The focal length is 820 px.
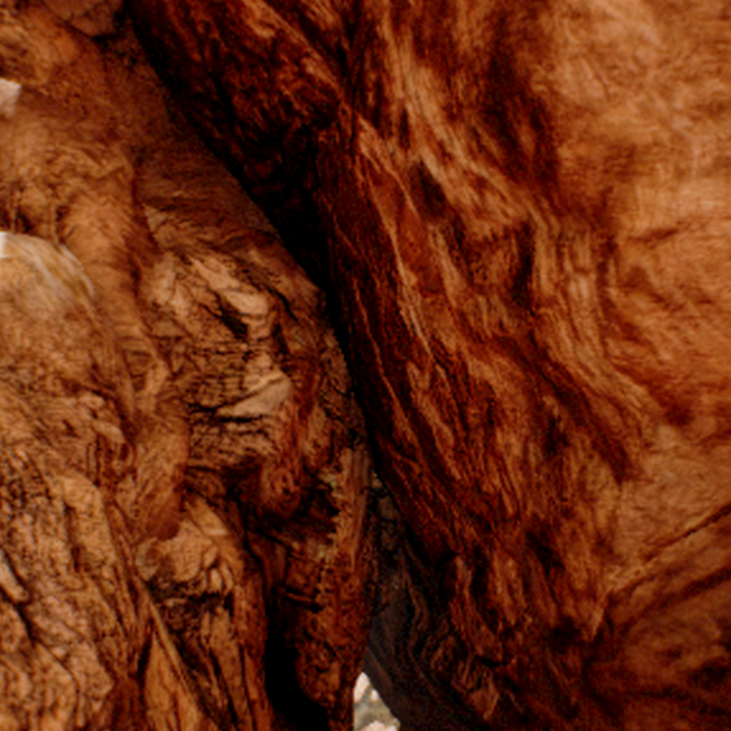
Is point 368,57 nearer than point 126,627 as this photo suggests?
No

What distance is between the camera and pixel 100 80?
17442mm

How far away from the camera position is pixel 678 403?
31.8 feet

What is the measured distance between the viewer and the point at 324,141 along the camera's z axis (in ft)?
49.8

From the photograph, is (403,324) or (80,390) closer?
(80,390)

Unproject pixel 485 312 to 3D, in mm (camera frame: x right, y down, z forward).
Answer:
(1759, -745, 11533)

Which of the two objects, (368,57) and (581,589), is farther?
(368,57)

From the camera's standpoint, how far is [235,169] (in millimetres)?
18403

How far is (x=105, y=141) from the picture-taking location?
1315 centimetres

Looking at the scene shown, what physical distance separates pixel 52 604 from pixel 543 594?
24.5 feet

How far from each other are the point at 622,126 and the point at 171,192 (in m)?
9.42

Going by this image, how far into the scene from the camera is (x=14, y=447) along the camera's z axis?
8214 millimetres

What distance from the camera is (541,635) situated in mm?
12617

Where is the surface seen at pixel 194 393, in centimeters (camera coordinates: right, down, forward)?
(-257, 47, 1307)

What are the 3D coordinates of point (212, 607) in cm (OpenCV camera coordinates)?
(-192, 317, 1081)

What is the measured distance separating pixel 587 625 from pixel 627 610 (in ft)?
2.64

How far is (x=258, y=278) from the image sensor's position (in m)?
14.8

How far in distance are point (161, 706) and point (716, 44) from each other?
901cm

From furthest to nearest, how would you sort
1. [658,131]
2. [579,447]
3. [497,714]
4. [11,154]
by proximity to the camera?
[497,714] > [11,154] > [579,447] > [658,131]

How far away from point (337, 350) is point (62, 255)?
21.9 ft

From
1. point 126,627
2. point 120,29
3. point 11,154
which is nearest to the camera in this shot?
point 126,627

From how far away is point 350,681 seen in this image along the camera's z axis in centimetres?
1529

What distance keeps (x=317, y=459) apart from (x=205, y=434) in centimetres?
250
